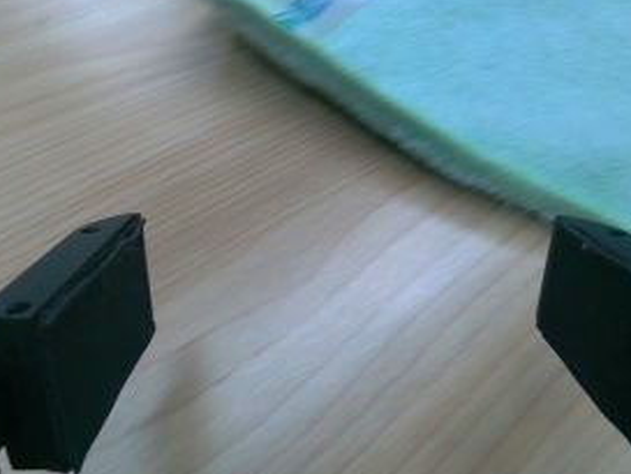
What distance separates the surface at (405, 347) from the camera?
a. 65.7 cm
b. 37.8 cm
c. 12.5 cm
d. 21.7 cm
c.
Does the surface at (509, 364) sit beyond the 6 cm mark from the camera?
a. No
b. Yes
b.
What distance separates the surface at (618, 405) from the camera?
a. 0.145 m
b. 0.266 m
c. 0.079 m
c.
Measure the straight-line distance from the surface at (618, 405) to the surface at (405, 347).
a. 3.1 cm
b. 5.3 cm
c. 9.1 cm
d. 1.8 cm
b.
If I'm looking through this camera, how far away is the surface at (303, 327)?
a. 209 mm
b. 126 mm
b.
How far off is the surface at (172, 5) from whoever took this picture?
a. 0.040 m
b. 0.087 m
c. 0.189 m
c.
